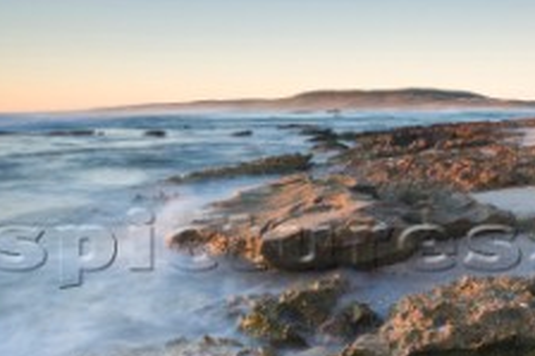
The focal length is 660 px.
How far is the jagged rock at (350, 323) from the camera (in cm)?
357.8
